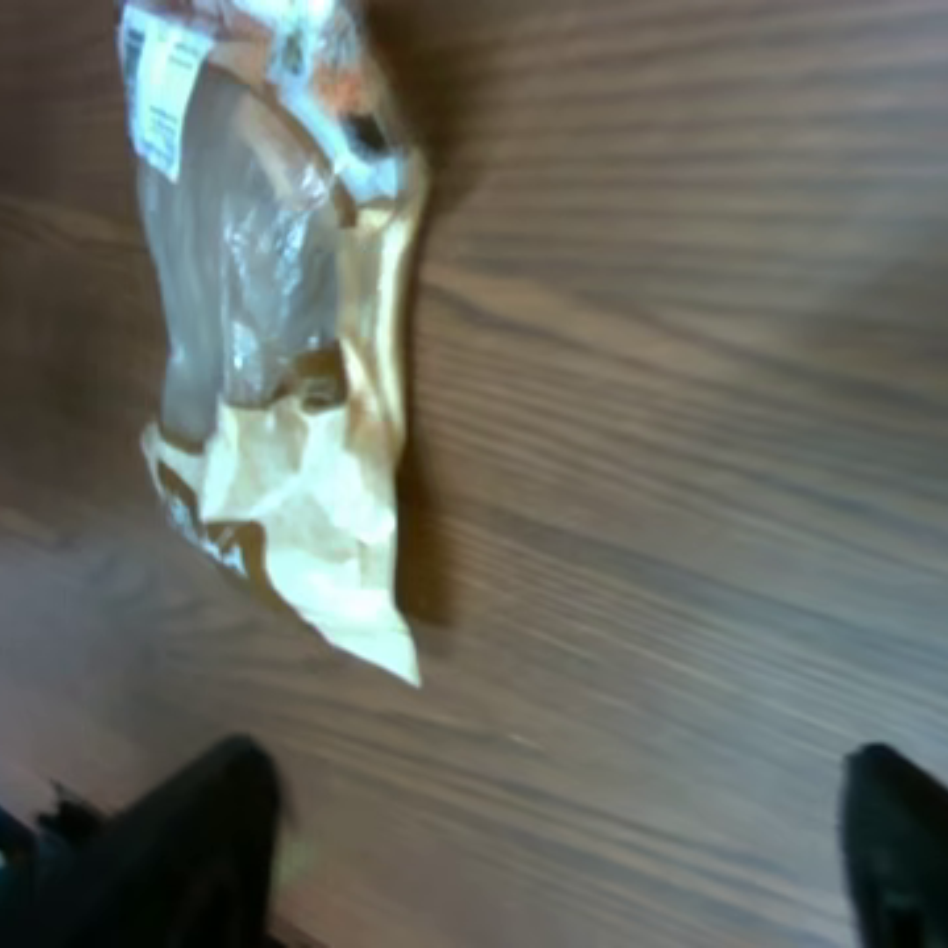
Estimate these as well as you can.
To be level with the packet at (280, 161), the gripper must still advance 15.7 centimetres.
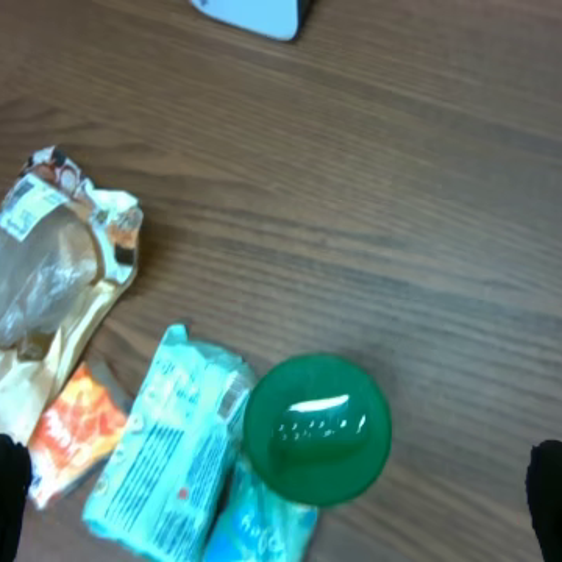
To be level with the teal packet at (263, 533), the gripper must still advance 11.0 centimetres.
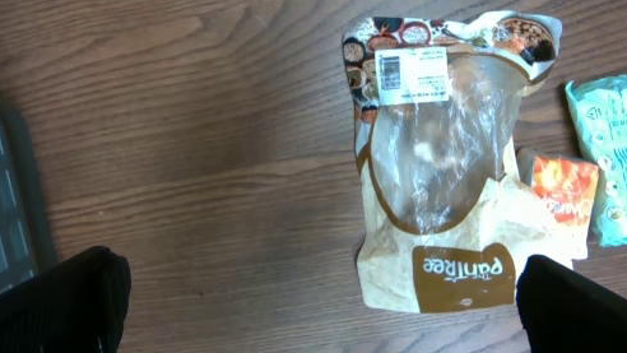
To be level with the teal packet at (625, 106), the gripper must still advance 20.3 centimetres.
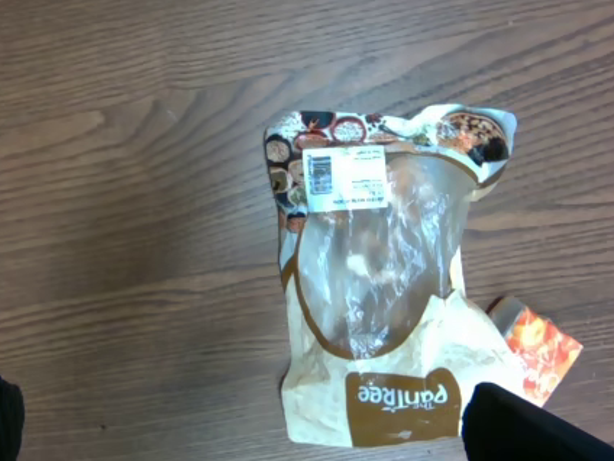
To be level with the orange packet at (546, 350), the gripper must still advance 16.3 centimetres.
